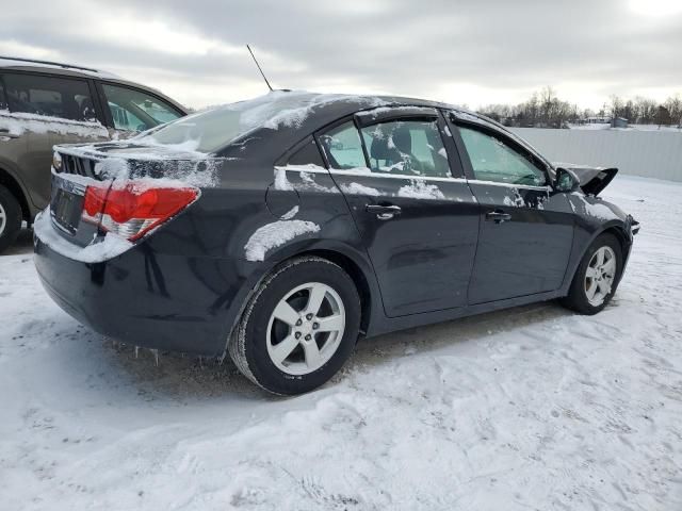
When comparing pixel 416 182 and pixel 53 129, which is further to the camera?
pixel 53 129

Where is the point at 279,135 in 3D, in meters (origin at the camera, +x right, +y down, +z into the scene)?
(-0.30, -0.59, 2.87)

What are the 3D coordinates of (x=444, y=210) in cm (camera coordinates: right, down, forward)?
(60, -26, 335)

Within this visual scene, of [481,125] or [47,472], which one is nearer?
[47,472]

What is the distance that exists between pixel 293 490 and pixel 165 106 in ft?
16.3

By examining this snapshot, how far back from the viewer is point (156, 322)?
256 cm

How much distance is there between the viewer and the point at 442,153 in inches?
138

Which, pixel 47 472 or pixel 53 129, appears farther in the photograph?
pixel 53 129

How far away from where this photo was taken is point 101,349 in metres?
3.35

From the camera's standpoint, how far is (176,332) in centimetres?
260

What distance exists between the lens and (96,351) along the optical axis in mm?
3324

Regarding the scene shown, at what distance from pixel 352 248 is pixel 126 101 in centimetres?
404

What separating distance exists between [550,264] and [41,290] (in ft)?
12.2

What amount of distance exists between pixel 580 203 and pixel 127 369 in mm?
3295

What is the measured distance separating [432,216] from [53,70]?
425 centimetres

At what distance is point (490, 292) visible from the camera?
12.3 ft

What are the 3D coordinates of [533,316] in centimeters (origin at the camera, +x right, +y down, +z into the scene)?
(150, 48, 450)

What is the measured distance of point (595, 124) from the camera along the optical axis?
6575cm

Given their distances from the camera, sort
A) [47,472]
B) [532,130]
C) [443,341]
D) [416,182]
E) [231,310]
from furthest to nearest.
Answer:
[532,130], [443,341], [416,182], [231,310], [47,472]

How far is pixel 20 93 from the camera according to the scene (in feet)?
17.5

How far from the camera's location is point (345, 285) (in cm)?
297

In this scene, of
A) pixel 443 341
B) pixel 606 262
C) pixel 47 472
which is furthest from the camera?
pixel 606 262

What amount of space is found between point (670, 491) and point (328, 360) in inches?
63.4
